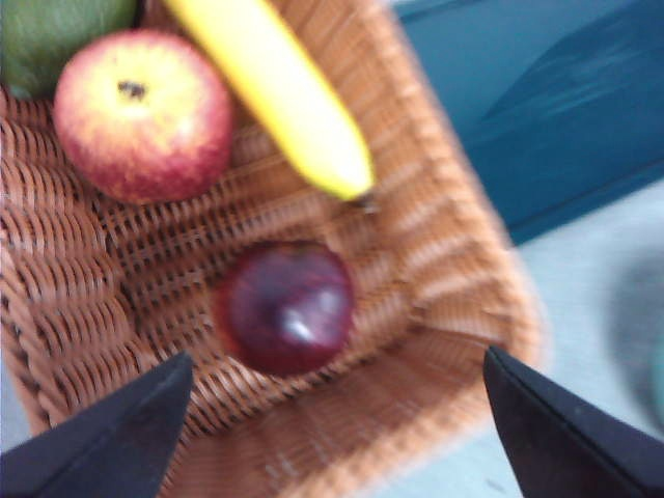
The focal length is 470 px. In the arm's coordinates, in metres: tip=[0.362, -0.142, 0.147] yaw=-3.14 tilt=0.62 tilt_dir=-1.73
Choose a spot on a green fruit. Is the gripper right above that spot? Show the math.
Green fruit: at (57, 35)
Spot straight below the gripper: (325, 366)
Offset right in the picture: about -0.113 m
Offset up in the picture: about 0.134 m
Picture right, in the arm's axes = (cos(yaw), sin(yaw)) = (cos(-3.14), sin(-3.14)) = (-1.000, -0.002)
Picture up, in the arm's axes = (-sin(yaw), cos(yaw)) = (0.002, -1.000)
Move = offset right * picture right + offset up * picture up = -0.113 * (-1.000, -0.002) + 0.134 * (0.002, -1.000) = (0.113, -0.134) m
Goal = tip + move = (0.362, -0.142) + (0.113, -0.134) = (0.475, -0.276) m
Length of the move = sqrt(0.113^2 + (-0.134)^2) = 0.175 m
Lined up (within 0.02 m)? 0.175 >= 0.02, so no
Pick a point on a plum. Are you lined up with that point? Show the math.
Plum: at (285, 305)
Spot straight below the gripper: (325, 366)
Offset right in the picture: about -0.016 m
Offset up in the picture: about 0.021 m
Picture right, in the arm's axes = (cos(yaw), sin(yaw)) = (cos(-3.14), sin(-3.14)) = (-1.000, -0.002)
Picture up, in the arm's axes = (-sin(yaw), cos(yaw)) = (0.002, -1.000)
Move = offset right * picture right + offset up * picture up = -0.016 * (-1.000, -0.002) + 0.021 * (0.002, -1.000) = (0.016, -0.021) m
Goal = tip + move = (0.362, -0.142) + (0.016, -0.021) = (0.378, -0.163) m
Length of the move = sqrt(0.016^2 + (-0.021)^2) = 0.026 m
Lined up (within 0.02 m)? 0.026 >= 0.02, so no
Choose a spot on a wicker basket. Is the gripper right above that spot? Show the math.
Wicker basket: at (436, 260)
Spot straight below the gripper: (325, 366)
Offset right in the picture: about 0.056 m
Offset up in the picture: about 0.050 m
Picture right, in the arm's axes = (cos(yaw), sin(yaw)) = (cos(-3.14), sin(-3.14)) = (-1.000, -0.002)
Picture up, in the arm's axes = (-sin(yaw), cos(yaw)) = (0.002, -1.000)
Move = offset right * picture right + offset up * picture up = 0.056 * (-1.000, -0.002) + 0.050 * (0.002, -1.000) = (-0.056, -0.050) m
Goal = tip + move = (0.362, -0.142) + (-0.056, -0.050) = (0.306, -0.192) m
Length of the move = sqrt((-0.056)^2 + (-0.050)^2) = 0.075 m
Lined up (within 0.02 m)? 0.075 >= 0.02, so no
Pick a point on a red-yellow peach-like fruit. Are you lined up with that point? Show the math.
Red-yellow peach-like fruit: at (143, 115)
Spot straight below the gripper: (325, 366)
Offset right in the picture: about -0.070 m
Offset up in the picture: about 0.091 m
Picture right, in the arm's axes = (cos(yaw), sin(yaw)) = (cos(-3.14), sin(-3.14)) = (-1.000, -0.002)
Picture up, in the arm's axes = (-sin(yaw), cos(yaw)) = (0.002, -1.000)
Move = offset right * picture right + offset up * picture up = -0.070 * (-1.000, -0.002) + 0.091 * (0.002, -1.000) = (0.070, -0.091) m
Goal = tip + move = (0.362, -0.142) + (0.070, -0.091) = (0.432, -0.233) m
Length of the move = sqrt(0.070^2 + (-0.091)^2) = 0.115 m
Lined up (within 0.02 m)? 0.115 >= 0.02, so no
